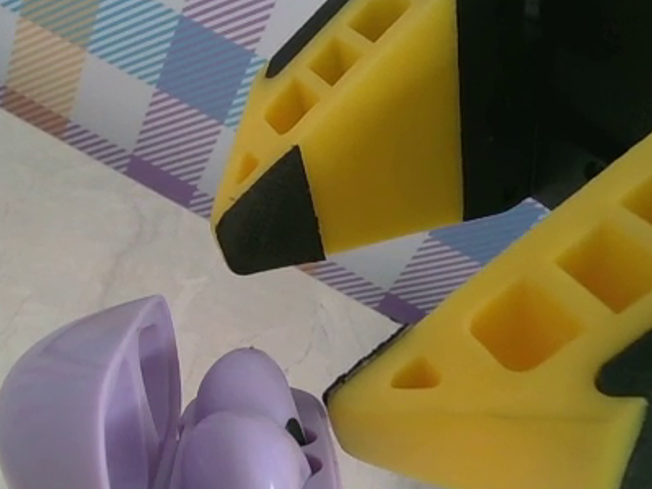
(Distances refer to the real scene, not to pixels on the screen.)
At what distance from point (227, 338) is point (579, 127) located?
18.04 inches

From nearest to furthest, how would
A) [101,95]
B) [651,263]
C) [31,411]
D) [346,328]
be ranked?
[31,411] → [651,263] → [346,328] → [101,95]

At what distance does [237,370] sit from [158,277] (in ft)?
1.710

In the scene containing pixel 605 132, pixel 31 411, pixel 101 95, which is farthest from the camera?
pixel 101 95

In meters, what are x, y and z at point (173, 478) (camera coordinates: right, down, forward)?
(-0.016, 0.025, 0.065)

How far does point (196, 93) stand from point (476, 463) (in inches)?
26.92

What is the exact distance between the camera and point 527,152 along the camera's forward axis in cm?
15.2

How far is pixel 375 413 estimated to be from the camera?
8.5cm

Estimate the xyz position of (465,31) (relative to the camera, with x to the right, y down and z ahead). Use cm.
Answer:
(2.5, -3.9, 12.3)

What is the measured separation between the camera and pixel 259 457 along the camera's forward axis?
2.38 inches

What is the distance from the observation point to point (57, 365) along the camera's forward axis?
2.48 inches

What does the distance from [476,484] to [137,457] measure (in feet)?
0.161

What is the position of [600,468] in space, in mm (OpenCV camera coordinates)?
(33, 27, 79)

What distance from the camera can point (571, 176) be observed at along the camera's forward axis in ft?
0.489

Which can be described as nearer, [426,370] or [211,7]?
[426,370]

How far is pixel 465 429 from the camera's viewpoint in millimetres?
81

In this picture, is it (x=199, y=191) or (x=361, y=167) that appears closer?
(x=361, y=167)

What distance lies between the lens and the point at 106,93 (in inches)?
28.96

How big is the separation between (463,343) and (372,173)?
54mm

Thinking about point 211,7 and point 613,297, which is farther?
point 211,7

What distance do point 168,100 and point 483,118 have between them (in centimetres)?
64.2

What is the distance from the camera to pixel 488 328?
0.284 feet

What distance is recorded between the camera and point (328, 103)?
117 millimetres
